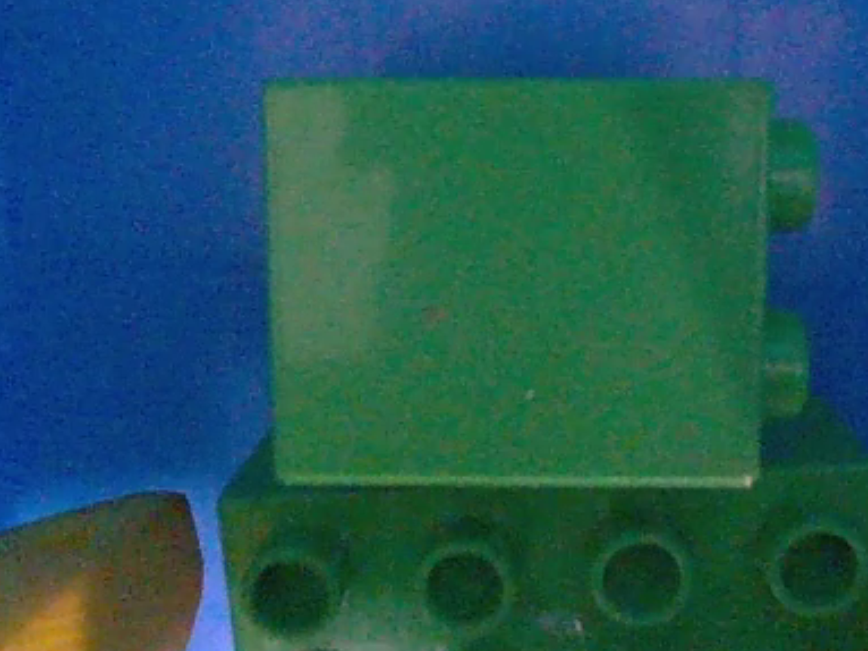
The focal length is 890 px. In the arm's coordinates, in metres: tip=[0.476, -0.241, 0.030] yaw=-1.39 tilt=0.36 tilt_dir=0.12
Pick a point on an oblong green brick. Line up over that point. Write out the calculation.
Oblong green brick: at (556, 584)
Where the gripper would land: (524, 545)
Error right in the picture ≈ 0.003 m
Error up in the picture ≈ 0.002 m
Picture right, in the arm's axes = (cos(yaw), sin(yaw)) = (cos(-1.39), sin(-1.39)) = (0.180, -0.984)
Picture up, in the arm's axes = (-sin(yaw), cos(yaw)) = (0.984, 0.180)
Move = error right × picture right + error up × picture up = 0.003 × (0.180, -0.984) + 0.002 × (0.984, 0.180) = (0.003, -0.003) m
Target = tip + move = (0.476, -0.241) + (0.003, -0.003) = (0.479, -0.244) m
Distance to move = √(0.003² + (-0.003)²) = 0.004 m
Already lined up (within 0.02 m)? 0.004 < 0.02, so yes
